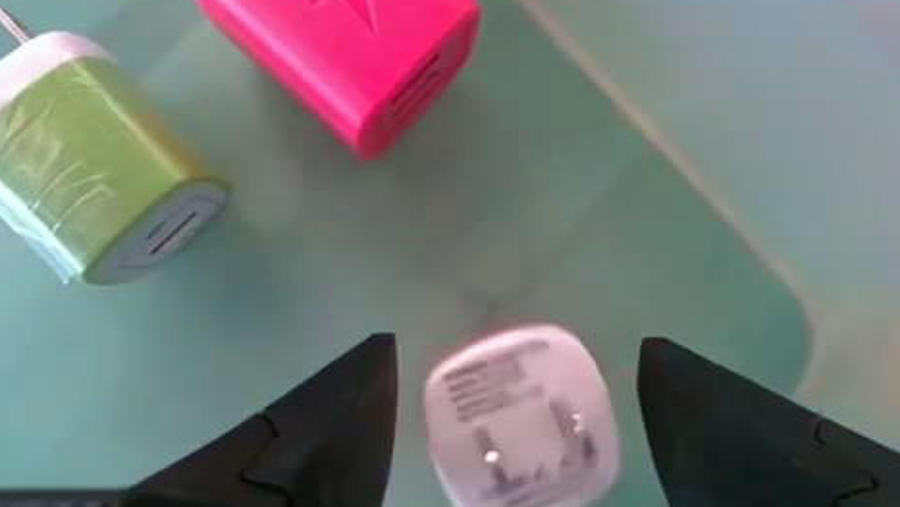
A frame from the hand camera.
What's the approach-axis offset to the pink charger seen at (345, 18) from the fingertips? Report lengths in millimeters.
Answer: 21
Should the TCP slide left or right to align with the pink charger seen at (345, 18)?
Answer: left
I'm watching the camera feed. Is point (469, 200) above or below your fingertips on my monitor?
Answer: above
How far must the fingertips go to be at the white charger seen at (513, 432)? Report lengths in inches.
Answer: 0.4
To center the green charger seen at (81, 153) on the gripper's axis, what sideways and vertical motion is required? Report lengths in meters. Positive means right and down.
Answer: [-0.076, -0.037]
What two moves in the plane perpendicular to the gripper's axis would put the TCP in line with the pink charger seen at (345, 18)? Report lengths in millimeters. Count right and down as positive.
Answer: [-30, -59]
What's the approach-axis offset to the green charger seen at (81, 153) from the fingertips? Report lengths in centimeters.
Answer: 1.1
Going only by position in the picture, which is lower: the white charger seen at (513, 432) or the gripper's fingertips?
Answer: the white charger seen at (513, 432)
